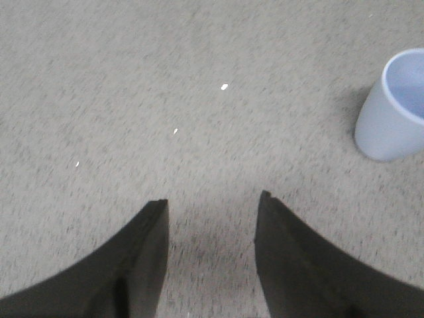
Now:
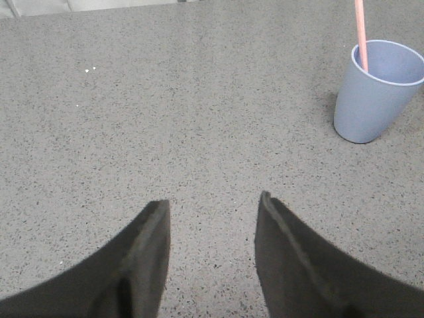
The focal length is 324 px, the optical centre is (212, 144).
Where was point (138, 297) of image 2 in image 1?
on the gripper
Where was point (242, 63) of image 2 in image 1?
[245, 50]
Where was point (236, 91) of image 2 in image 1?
[239, 93]
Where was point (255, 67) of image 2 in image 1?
[261, 56]
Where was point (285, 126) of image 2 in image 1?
[296, 141]
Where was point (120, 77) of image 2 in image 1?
[102, 79]
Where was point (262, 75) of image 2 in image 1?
[270, 68]
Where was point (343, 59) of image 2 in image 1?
[369, 37]
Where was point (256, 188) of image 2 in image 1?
hidden
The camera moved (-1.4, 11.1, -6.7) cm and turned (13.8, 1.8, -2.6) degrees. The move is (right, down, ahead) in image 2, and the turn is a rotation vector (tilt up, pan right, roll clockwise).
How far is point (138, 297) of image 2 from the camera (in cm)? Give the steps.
Same point in image 1: it moves with the camera, so can't triangulate
Depth by eye ≈ 8.1 cm
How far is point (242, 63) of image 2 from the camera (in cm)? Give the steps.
Same point in image 1: (245, 50)
Lens distortion: small
Without the rotation = (245, 50) rotated by (-13.8, -1.8, 2.6) degrees = (236, 132)
Disparity in y = 132 - 63 = 69 px
Pixels from centre = 132 - 144 = -12 px
Depth = (focal length * move down - pixels from centre * move ahead) / disparity = (324 * 11.1 - (-12) * (-6.7)) / 69 = (3596.4 - 80.4) / 69 = 3516 / 69 = 51.0 cm
